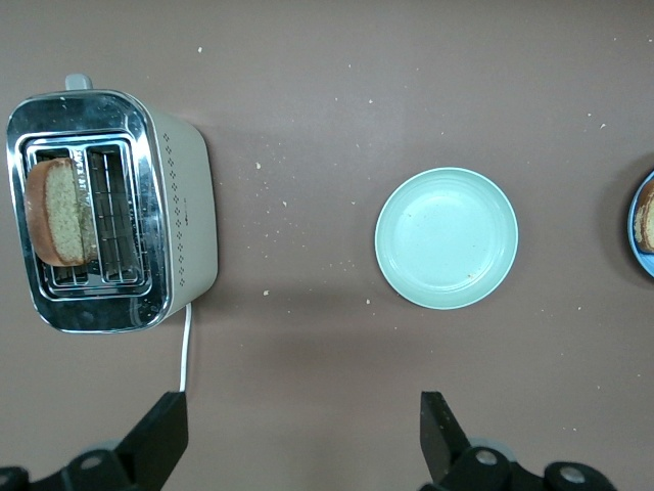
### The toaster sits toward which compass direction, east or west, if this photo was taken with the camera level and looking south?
east

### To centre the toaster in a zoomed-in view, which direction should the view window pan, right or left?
left

